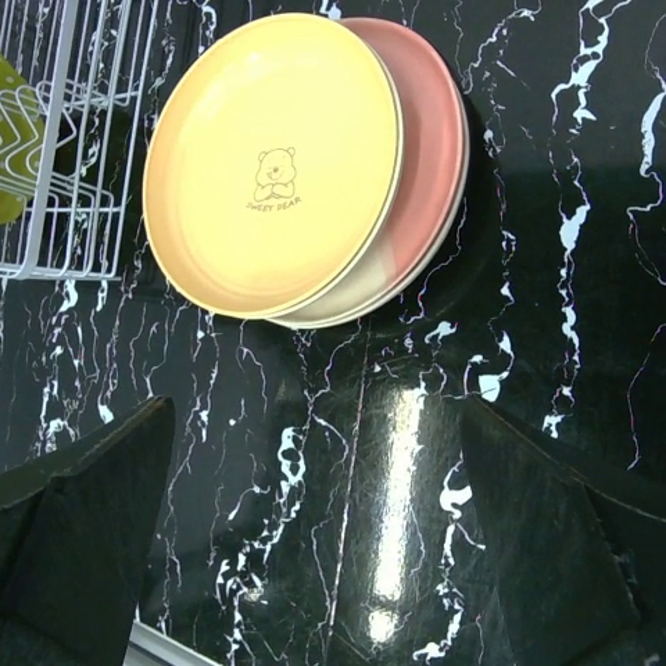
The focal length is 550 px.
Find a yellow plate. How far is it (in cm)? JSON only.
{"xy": [275, 160], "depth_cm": 36.9}
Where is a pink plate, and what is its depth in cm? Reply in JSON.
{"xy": [437, 149], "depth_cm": 32.2}
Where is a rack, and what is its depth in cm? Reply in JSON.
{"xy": [81, 52], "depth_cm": 58.8}
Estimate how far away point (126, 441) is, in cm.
11.2
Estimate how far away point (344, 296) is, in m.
0.34
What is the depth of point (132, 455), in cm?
11.5
